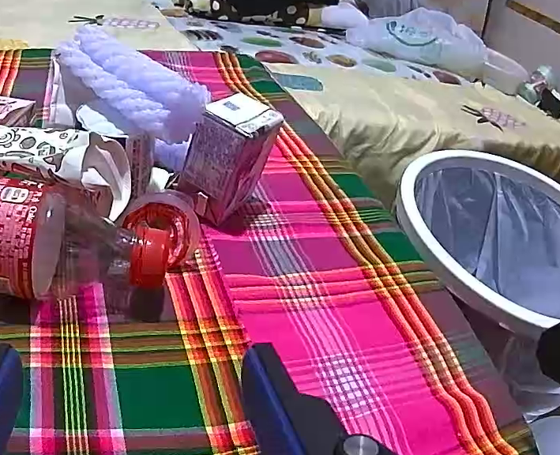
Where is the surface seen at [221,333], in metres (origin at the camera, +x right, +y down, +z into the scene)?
(-0.029, 0.054, 0.243)

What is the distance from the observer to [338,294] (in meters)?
0.29

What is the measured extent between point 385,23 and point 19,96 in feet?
3.39

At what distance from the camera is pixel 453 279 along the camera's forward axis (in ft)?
1.07

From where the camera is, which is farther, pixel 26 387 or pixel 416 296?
pixel 416 296

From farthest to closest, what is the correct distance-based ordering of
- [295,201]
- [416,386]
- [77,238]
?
1. [295,201]
2. [416,386]
3. [77,238]

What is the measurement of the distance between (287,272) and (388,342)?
2.98 inches

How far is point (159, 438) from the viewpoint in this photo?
186 mm

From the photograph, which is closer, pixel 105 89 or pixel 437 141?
pixel 105 89

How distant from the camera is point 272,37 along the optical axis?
1.07m

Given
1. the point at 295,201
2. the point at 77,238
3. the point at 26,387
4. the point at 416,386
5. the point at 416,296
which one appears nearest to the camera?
the point at 26,387

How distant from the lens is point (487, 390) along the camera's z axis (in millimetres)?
258

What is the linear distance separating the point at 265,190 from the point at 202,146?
0.289 feet

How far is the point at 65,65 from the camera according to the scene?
10.47 inches

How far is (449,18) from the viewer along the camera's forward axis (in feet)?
3.94

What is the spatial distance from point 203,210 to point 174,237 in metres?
0.04

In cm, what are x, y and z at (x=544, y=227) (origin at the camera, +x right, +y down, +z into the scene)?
(29.4, 0.0, 47.5)

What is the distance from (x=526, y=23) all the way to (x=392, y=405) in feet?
4.91

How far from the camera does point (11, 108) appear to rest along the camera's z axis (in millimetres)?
316

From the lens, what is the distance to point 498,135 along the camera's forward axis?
884mm

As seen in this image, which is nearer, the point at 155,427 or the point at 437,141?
the point at 155,427

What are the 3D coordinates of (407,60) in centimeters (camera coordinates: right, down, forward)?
(34.6, -41.2, 116.8)

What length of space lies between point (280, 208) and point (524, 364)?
0.22 meters
